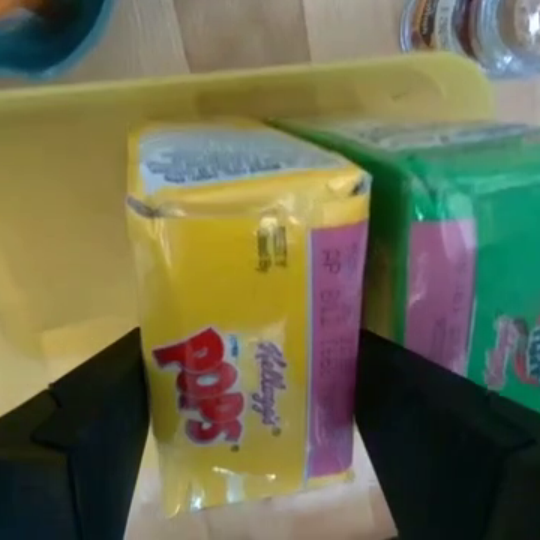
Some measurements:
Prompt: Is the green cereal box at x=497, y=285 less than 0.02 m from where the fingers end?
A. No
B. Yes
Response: A

